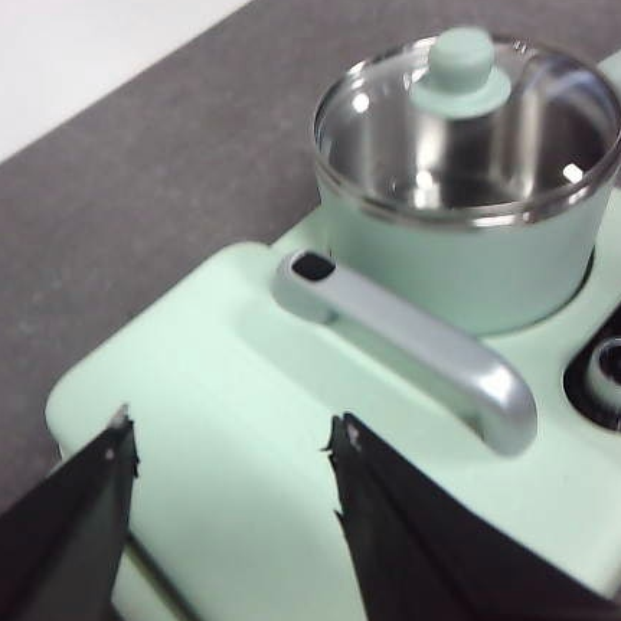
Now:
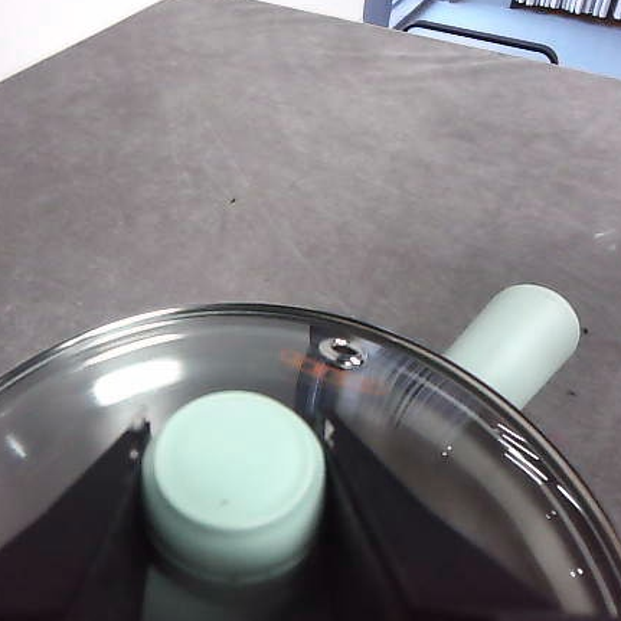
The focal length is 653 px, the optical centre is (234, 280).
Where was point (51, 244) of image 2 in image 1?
[343, 70]
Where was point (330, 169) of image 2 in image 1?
[556, 9]
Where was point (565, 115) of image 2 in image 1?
out of view
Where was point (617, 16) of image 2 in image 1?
out of view
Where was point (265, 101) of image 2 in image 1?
out of view
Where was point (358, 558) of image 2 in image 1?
on the gripper
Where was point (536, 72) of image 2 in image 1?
out of view
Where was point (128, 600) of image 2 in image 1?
on the gripper
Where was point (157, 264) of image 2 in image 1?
hidden
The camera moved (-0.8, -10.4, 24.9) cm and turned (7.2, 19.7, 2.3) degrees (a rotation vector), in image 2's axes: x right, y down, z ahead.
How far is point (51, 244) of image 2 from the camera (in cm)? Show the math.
Match in image 1: (343, 70)
Lens distortion: small
Corrected for the turn = (343, 70) rotated by (-7.2, -19.7, -2.3) degrees = (109, 158)
Parallax in y = 158 − 244 = -86 px
Pixels from centre = 158 − 280 = -122 px
Depth = (focal length × move down − pixels from centre × move ahead) / parallax = (653 × (-10.4) − (-122) × 24.9) / (-86) = (-6791.2 − (-3037.8)) / (-86) = -3753.4 / (-86) = 43.6 cm
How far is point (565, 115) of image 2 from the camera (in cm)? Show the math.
Match in image 1: out of view, so can't triangulate
Depth ≈ 58.5 cm
